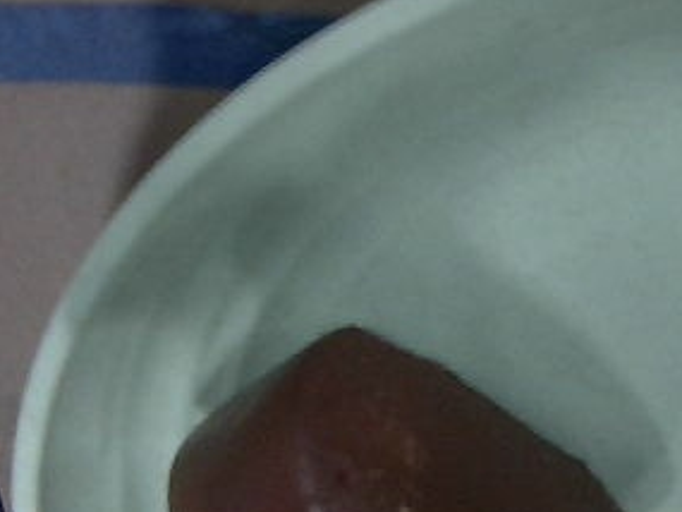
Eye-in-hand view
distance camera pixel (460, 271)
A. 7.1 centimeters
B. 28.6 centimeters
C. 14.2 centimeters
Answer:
C.
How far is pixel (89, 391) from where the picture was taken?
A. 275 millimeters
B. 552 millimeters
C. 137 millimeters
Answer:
C.
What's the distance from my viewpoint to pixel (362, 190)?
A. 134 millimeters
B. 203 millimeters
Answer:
A.
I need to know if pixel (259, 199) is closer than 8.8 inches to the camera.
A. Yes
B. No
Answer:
A.
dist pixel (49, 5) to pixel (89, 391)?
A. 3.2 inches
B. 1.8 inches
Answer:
B.
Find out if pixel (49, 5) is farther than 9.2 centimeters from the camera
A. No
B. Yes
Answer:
B.
